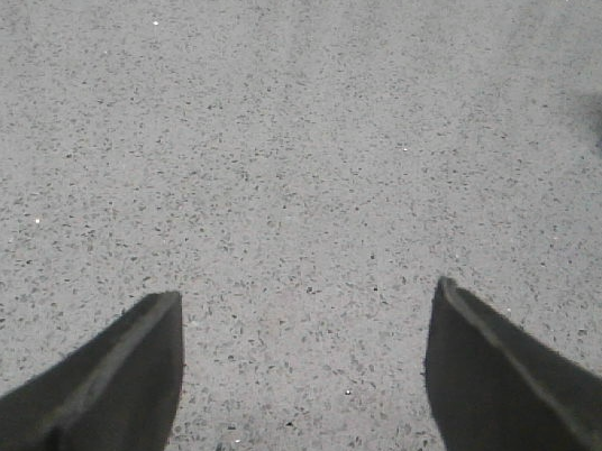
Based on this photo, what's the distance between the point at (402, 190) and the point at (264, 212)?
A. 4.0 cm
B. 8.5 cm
B
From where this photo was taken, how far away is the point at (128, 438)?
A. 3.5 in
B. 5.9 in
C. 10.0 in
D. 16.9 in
A
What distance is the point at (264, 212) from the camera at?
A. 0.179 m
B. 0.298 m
B
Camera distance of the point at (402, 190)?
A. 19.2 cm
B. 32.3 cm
B
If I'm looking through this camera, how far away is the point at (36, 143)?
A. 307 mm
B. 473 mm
A
